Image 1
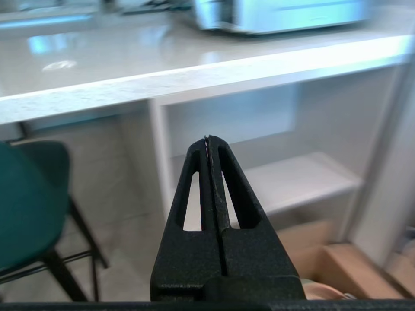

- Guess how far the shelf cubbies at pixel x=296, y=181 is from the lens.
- Approximately 83.4 centimetres
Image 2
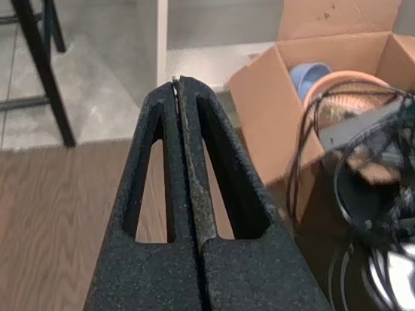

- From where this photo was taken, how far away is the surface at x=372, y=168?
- Approximately 71.9 centimetres
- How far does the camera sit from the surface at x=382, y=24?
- Approximately 104.8 centimetres
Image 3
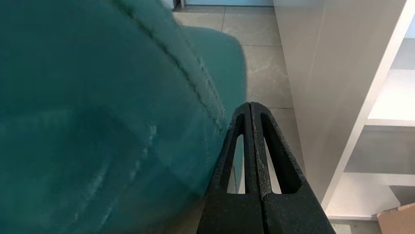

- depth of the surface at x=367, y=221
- Approximately 79.0 centimetres
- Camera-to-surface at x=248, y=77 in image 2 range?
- Approximately 102.2 centimetres
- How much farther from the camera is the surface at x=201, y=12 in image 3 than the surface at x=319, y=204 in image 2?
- 120.7 centimetres
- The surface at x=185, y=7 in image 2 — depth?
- Approximately 129.8 centimetres
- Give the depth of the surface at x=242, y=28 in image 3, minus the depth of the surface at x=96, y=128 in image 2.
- 69.9 centimetres
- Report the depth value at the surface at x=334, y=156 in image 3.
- Approximately 60.5 centimetres
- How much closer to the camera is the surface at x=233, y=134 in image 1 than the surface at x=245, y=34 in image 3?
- 75.6 centimetres
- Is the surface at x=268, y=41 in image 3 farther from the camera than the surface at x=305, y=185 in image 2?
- Yes
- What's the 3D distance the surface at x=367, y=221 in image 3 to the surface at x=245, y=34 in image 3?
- Approximately 131.5 centimetres
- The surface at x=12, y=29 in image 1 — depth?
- Approximately 179.8 centimetres
